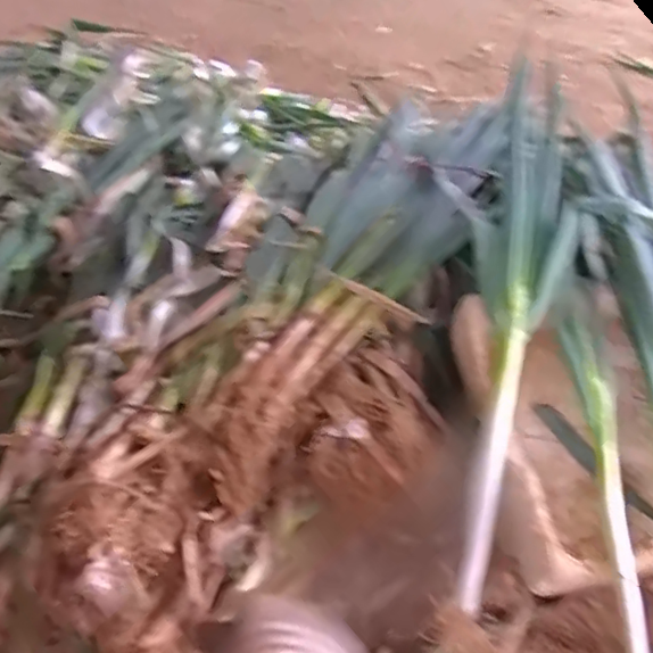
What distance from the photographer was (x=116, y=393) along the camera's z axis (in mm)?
1012

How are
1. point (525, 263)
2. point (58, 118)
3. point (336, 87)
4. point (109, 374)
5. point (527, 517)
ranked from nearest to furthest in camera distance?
point (527, 517) < point (525, 263) < point (109, 374) < point (58, 118) < point (336, 87)

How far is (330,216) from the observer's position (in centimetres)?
114.6

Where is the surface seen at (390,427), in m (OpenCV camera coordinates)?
(0.086, 0.134, 0.883)

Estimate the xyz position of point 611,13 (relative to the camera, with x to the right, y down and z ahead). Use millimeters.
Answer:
(999, -1098, 2330)

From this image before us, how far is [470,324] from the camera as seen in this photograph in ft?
2.936

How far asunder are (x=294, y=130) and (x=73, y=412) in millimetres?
890

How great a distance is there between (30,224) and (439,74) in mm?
1268

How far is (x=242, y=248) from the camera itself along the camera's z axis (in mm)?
1155

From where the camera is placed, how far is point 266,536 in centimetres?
87.9

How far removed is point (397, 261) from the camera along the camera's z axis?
41.24 inches

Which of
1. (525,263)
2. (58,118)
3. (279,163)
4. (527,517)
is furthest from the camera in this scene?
(58,118)

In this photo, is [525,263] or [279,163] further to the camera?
[279,163]

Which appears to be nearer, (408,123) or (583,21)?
(408,123)

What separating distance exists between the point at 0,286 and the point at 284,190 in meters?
0.606

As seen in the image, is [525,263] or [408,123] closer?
[525,263]

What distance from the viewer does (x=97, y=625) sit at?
790 mm

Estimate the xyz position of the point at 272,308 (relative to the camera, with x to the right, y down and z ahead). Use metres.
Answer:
(-0.083, -0.027, 1.024)

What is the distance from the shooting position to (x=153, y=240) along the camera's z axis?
1.227m

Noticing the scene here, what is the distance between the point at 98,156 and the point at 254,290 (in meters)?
0.735

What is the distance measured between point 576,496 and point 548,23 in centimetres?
203.9

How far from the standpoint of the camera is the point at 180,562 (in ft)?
2.736

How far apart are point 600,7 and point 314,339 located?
2014 millimetres
